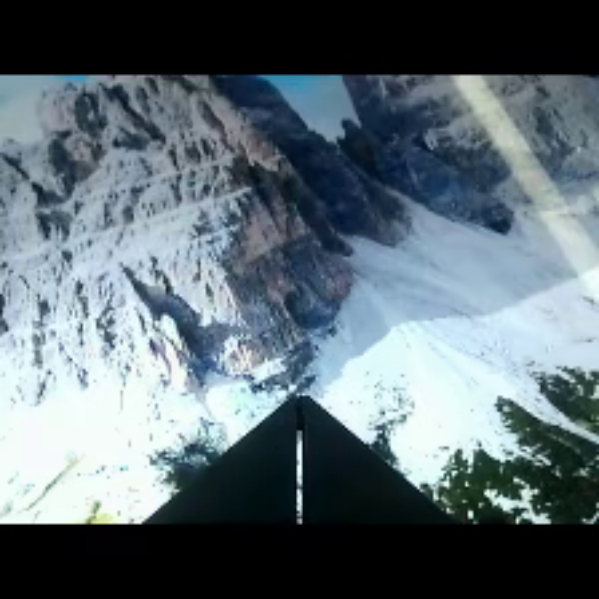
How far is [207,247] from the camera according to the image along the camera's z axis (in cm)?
59.6

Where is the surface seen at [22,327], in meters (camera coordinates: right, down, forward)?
(-0.211, 0.014, 0.530)

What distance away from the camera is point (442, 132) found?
2.360 ft

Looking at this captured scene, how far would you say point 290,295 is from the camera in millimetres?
587

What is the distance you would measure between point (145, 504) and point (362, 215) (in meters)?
0.348

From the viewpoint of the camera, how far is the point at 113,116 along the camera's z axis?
0.655m

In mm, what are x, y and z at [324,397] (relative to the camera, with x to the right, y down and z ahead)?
(39, 73, 541)

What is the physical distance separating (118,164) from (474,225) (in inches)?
14.23

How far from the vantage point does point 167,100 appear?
674mm

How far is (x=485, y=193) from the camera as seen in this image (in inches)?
26.79

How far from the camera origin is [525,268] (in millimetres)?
635

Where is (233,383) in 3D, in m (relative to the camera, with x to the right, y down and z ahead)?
(-0.037, 0.060, 0.532)

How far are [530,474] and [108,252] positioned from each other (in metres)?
0.407

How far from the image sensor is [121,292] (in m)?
0.556

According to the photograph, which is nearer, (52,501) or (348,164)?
(52,501)

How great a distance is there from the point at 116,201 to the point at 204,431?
0.239 m

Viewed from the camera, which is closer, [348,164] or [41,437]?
[41,437]

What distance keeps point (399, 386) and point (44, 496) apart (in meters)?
0.297

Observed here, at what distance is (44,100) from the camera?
65.2 cm

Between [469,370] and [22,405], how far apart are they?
37.4cm
